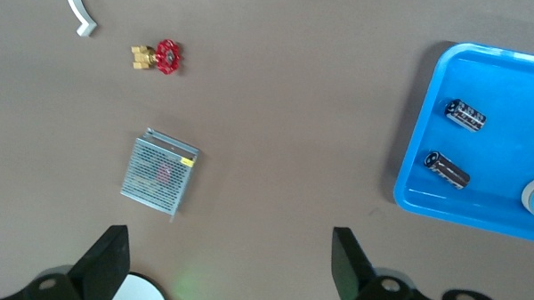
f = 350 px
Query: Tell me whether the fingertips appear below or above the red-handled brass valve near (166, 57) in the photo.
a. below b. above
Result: a.
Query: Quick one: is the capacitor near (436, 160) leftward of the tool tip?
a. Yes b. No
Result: b.
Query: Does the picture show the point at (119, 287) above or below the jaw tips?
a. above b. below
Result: b.
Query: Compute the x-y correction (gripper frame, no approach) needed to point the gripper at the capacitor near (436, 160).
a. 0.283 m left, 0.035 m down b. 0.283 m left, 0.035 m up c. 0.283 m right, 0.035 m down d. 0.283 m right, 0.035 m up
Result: c.
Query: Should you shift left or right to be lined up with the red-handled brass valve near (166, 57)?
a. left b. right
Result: a.
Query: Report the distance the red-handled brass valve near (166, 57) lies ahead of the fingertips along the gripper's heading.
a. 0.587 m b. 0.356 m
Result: b.
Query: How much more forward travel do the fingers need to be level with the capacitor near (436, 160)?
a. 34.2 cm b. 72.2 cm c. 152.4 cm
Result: a.
